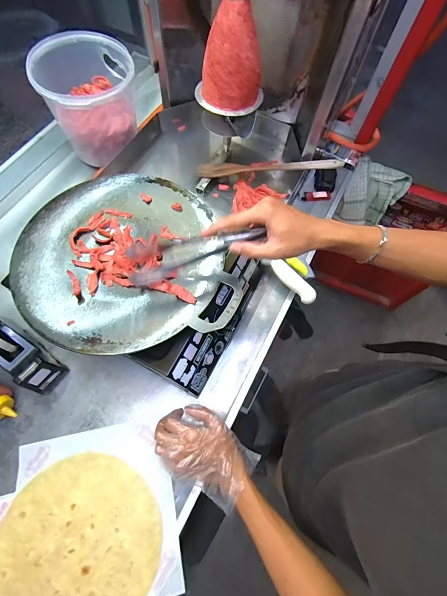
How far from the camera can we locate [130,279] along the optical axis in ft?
1.551

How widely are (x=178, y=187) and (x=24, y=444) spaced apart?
532 millimetres

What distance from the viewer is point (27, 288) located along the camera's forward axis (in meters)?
0.451

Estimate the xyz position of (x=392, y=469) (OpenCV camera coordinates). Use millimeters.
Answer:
(157, 160, 272)

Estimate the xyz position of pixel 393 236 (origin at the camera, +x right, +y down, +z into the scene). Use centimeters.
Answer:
(23.4, -8.5, 40.3)

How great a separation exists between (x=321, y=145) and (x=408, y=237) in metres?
0.514

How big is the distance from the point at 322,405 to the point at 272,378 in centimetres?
107.0

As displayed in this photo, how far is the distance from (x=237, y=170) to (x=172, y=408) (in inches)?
21.00

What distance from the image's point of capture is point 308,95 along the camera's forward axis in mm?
646

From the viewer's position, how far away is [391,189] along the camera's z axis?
82.8cm

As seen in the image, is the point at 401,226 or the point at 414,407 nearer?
the point at 414,407

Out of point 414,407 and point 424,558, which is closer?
point 424,558

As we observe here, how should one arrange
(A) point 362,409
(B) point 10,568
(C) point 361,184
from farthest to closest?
1. (C) point 361,184
2. (B) point 10,568
3. (A) point 362,409

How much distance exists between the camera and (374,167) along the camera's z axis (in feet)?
2.698

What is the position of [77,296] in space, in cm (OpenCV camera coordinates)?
(-23.0, -0.2, 46.0)

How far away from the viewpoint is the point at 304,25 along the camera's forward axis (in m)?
0.558

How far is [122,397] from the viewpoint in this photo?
1.783ft

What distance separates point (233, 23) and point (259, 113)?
0.261m

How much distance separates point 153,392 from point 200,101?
58.1 centimetres

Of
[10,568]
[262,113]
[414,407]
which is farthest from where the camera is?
[262,113]

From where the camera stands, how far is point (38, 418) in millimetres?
525

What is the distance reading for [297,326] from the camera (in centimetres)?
159.1

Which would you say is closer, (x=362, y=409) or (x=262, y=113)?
(x=362, y=409)
